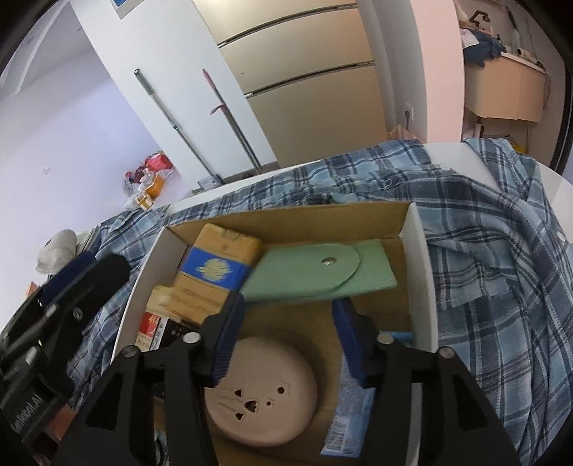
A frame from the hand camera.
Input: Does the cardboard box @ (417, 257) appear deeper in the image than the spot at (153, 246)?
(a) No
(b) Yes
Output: a
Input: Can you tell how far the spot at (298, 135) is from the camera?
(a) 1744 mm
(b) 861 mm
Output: b
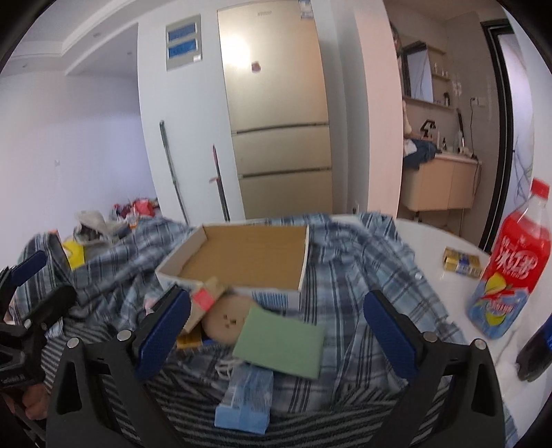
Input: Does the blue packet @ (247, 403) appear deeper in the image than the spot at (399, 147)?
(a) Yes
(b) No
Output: b
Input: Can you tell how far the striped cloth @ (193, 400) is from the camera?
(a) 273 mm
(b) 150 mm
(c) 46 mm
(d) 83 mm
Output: b
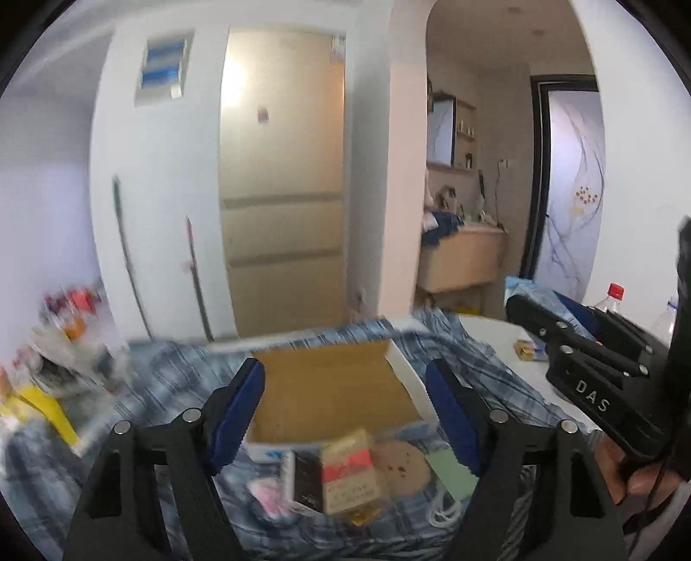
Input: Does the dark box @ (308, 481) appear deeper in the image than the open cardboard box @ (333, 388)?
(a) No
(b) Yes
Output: a
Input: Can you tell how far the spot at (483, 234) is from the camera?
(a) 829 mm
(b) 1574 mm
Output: b
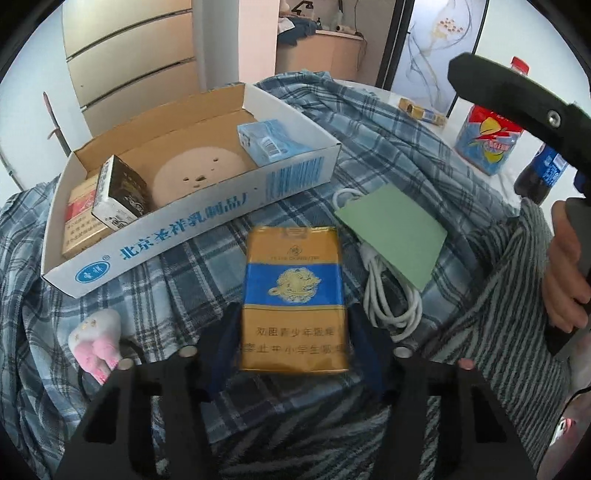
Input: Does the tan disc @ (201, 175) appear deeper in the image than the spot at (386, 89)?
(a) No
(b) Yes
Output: a
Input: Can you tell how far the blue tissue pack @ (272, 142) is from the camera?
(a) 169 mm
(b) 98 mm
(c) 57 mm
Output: a
